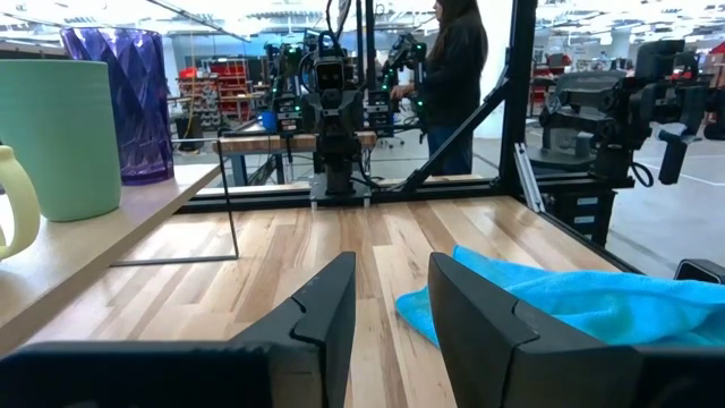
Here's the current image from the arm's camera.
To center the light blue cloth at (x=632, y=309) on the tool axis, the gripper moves 25.1cm to the right and 16.0cm down.
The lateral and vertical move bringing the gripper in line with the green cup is 24.3cm to the left and 3.0cm up.
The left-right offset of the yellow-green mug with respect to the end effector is 18.3cm to the left.
